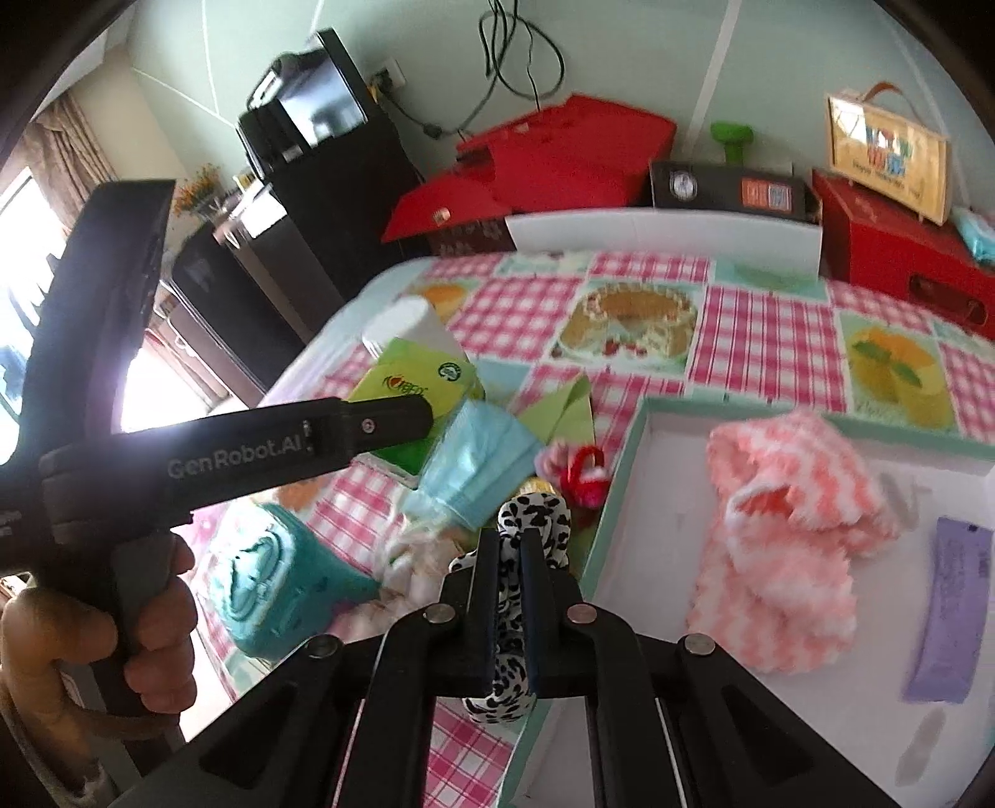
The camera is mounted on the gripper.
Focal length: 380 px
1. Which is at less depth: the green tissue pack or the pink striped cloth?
the pink striped cloth
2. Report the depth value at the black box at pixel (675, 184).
0.311m
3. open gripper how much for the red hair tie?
0.025m
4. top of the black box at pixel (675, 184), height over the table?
0.074m
